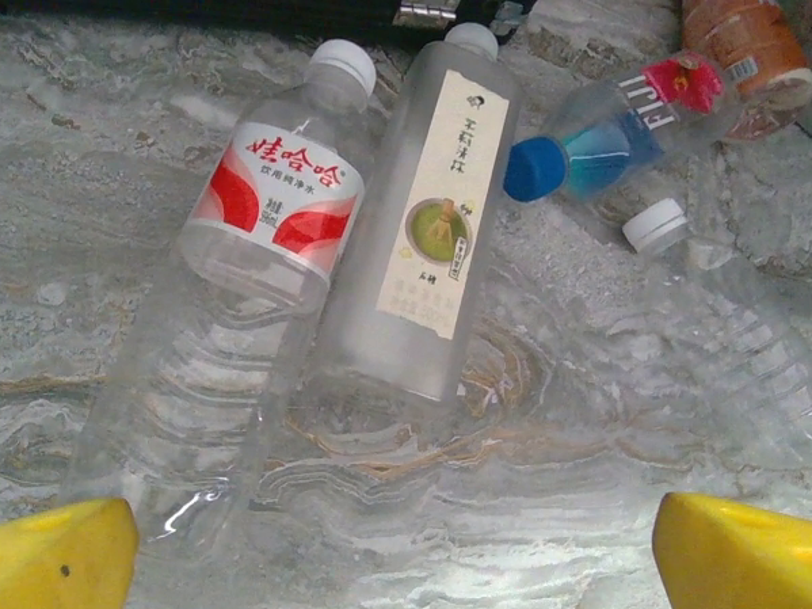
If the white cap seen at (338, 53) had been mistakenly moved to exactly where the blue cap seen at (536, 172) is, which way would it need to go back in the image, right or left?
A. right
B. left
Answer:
B.
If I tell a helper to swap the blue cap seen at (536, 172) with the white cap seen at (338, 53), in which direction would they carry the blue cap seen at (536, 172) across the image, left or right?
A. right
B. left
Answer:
B.
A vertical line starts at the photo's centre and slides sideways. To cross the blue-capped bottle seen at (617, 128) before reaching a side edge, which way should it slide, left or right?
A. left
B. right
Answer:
B.
